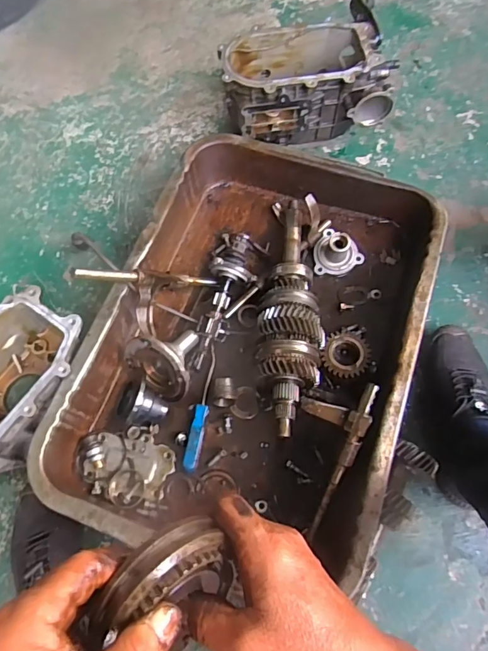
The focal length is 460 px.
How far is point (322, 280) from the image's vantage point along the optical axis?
785mm

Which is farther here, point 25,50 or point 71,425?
point 25,50

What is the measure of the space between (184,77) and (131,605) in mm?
990

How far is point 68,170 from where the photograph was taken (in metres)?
0.886

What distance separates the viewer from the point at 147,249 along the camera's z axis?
2.302 ft

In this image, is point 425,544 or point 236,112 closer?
point 425,544

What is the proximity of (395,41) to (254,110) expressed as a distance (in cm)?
43.0

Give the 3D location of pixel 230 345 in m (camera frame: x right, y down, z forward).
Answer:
(-0.022, 0.030, 0.708)

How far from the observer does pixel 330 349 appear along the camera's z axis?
27.76 inches

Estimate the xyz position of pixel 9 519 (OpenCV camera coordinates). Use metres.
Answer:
(-0.338, 0.277, 0.662)

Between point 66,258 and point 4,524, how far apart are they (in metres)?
0.430

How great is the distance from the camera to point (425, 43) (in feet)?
3.181

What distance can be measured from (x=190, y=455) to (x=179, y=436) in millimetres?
33

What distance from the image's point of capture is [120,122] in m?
0.919

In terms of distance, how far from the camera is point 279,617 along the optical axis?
22.9cm

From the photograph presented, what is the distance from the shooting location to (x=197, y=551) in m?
0.253

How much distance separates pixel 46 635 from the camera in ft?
0.673

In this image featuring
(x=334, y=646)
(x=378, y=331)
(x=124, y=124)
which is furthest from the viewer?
(x=124, y=124)

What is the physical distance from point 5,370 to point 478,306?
748 millimetres

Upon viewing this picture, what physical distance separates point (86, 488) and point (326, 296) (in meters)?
0.477

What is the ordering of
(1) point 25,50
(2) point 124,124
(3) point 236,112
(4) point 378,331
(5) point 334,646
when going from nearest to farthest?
(5) point 334,646 < (4) point 378,331 < (3) point 236,112 < (2) point 124,124 < (1) point 25,50

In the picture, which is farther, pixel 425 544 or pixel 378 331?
pixel 378 331

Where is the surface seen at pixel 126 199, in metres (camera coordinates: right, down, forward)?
(-0.221, -0.239, 0.857)
